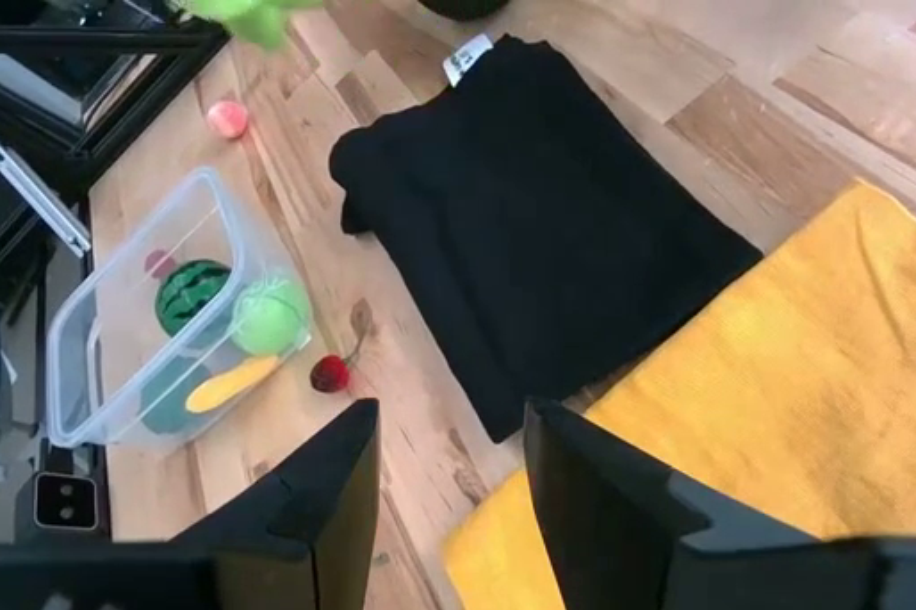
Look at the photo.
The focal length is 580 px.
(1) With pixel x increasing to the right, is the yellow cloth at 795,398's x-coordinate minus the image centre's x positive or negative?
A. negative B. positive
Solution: B
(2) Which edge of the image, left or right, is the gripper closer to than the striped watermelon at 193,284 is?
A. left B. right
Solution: B
